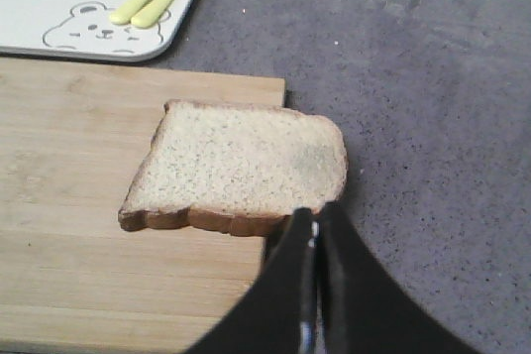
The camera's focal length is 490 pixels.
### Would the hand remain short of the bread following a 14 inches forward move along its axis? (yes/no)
No

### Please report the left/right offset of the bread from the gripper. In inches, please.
left: 2.5

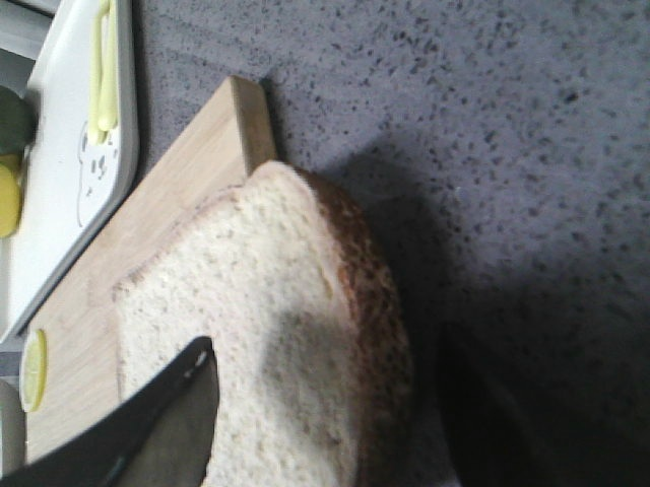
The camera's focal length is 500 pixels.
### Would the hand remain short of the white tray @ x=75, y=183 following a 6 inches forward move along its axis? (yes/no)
Yes

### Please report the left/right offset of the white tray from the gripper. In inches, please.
left: 8.0

